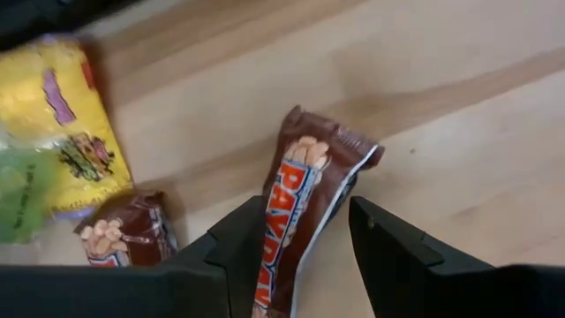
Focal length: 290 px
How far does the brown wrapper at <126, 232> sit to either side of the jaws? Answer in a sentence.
Measured sideways from the fingers, the position of the brown wrapper at <126, 232> is 7.6 centimetres left.

